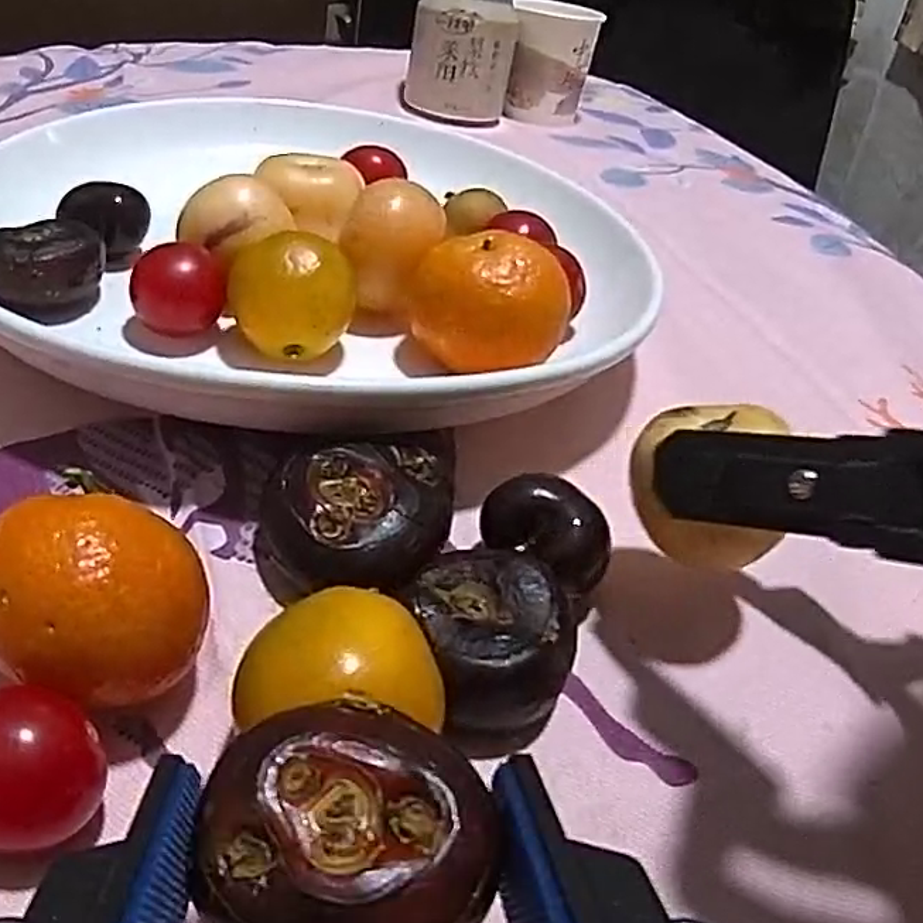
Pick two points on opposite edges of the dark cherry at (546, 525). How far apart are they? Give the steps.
Physical size ≈ 3.1 cm
Edges: (493, 492), (607, 563)
Size in pixels = √((607 - 493)² + (563 - 492)²) = 134 px
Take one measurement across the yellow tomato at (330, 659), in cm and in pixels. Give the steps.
Physical size ≈ 3.4 cm
Edges: (241, 659), (436, 660)
Size in pixels = √((436 - 241)² + (660 - 659)²) = 195 px
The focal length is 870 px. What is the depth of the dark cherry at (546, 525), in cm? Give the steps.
Distance from the camera = focal length · physical size / size in pixels = 870 · 3.1 / 134 = 20.1 cm
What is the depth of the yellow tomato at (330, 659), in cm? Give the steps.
Distance from the camera = focal length · physical size / size in pixels = 870 · 3.4 / 195 = 15.2 cm
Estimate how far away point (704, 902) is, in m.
0.151
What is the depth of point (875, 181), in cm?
139.4
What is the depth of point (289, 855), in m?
0.102
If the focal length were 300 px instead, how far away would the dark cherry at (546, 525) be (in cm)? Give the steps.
Distance from the camera = focal length · physical size / size in pixels = 300 · 3.1 / 134 = 6.9 cm
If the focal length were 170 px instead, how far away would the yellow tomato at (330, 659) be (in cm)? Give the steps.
Distance from the camera = focal length · physical size / size in pixels = 170 · 3.4 / 195 = 3.0 cm
